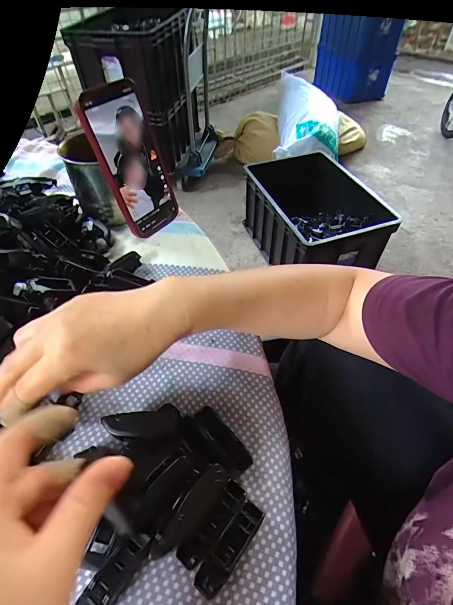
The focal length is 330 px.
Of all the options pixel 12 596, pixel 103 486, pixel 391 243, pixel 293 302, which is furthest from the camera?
pixel 391 243

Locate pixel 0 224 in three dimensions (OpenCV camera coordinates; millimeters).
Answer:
(-232, -80, 338)

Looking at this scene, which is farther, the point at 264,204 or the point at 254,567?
the point at 264,204

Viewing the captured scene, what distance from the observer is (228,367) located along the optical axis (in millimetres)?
302

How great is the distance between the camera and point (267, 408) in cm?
27.8

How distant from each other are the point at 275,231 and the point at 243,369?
118.2cm

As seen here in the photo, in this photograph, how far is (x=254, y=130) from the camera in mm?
2154

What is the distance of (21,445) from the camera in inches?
6.40

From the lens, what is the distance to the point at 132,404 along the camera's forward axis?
0.919 feet

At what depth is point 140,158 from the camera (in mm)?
391

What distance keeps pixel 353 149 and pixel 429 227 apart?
0.835m

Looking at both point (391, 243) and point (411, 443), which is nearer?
point (411, 443)

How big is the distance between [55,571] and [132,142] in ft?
1.262

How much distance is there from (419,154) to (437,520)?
279.0cm

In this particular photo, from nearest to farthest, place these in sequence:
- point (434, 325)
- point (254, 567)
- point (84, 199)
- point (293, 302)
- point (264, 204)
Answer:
point (254, 567) < point (434, 325) < point (293, 302) < point (84, 199) < point (264, 204)

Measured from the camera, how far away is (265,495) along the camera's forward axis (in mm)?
236

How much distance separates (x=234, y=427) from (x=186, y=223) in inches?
10.94

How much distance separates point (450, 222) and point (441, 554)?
1.983 meters

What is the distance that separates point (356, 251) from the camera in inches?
50.95

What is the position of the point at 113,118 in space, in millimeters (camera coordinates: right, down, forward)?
(-122, -198, 356)

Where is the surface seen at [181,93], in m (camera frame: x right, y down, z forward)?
(-0.240, -1.119, 1.771)

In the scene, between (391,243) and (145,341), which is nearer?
(145,341)

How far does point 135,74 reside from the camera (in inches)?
61.83
